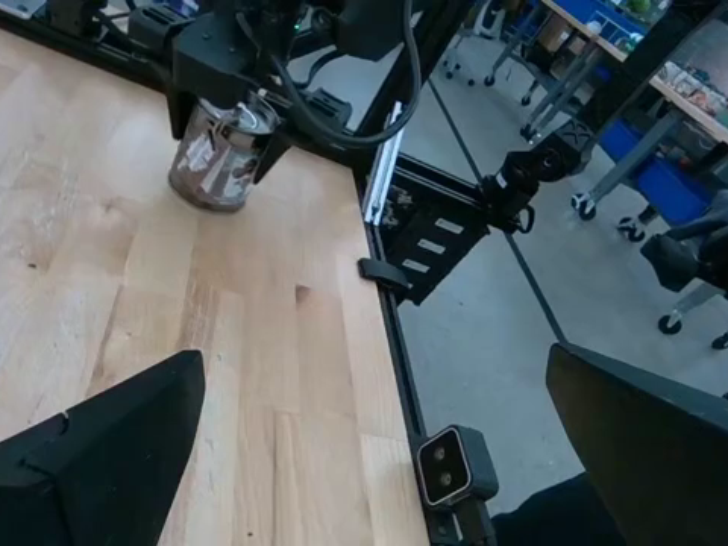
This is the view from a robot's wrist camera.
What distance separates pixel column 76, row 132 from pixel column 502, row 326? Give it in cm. Approximately 199.4 centimeters.
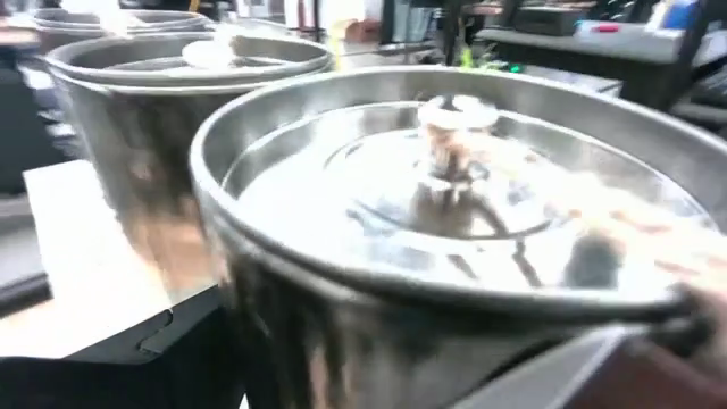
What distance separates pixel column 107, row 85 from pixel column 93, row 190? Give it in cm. Approximately 15.6 centimeters.
